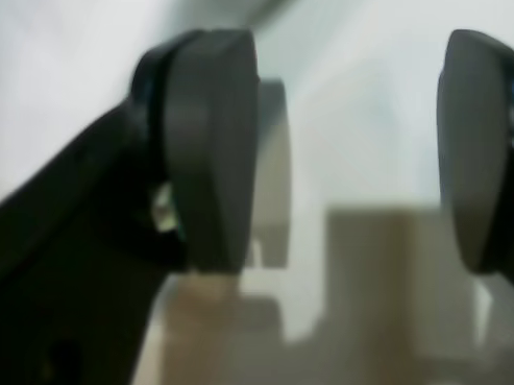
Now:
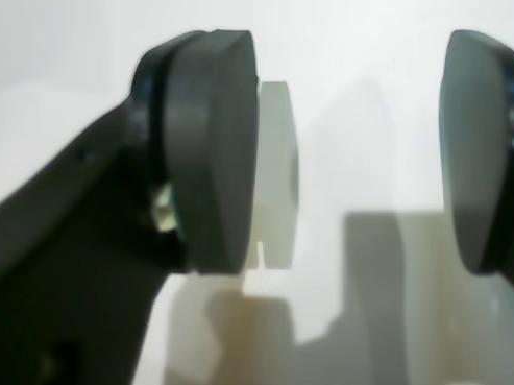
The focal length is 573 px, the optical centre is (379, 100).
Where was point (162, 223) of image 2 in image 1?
on the gripper
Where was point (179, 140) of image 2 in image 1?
on the gripper
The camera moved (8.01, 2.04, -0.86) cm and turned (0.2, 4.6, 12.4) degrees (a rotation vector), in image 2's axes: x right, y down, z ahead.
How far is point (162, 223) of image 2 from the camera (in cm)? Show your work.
In image 1: it moves with the camera, so can't triangulate
Depth by eye ≈ 8.4 cm
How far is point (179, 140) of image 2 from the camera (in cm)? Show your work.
In image 1: it moves with the camera, so can't triangulate
Depth by eye ≈ 7.8 cm
